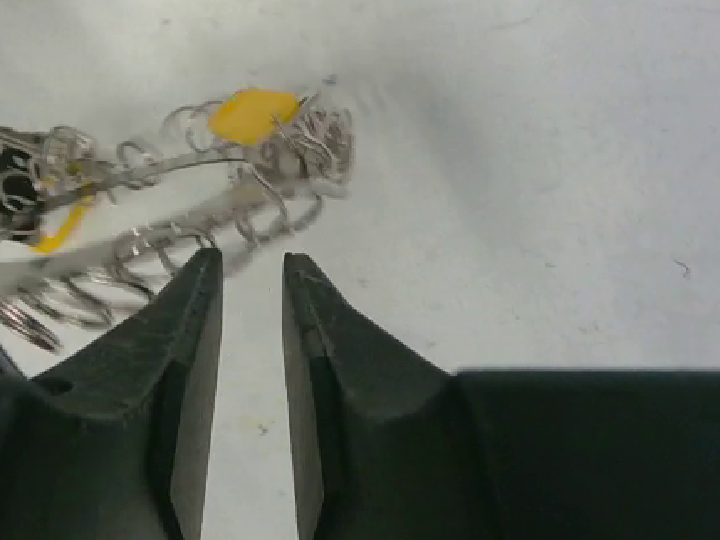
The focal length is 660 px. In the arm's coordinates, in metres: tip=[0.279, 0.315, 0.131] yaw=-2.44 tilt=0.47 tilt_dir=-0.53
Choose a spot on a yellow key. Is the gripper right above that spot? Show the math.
Yellow key: at (247, 118)
Going straight down, the gripper lands at: (309, 97)
Error right in the picture ~ -0.024 m
Error up in the picture ~ -0.010 m
Picture right, in the arm's axes = (cos(yaw), sin(yaw)) = (cos(-2.44), sin(-2.44)) = (-0.764, -0.645)
Picture up, in the arm's axes = (-sin(yaw), cos(yaw)) = (0.645, -0.764)
Move = error right * picture right + error up * picture up = -0.024 * (-0.764, -0.645) + (-0.010) * (0.645, -0.764) = (0.012, 0.023) m
Target = tip + move = (0.279, 0.315) + (0.012, 0.023) = (0.291, 0.338) m
Distance to move = sqrt(0.012**2 + 0.023**2) = 0.026 m
Lined up (within 0.02 m)? 0.026 >= 0.02, so no
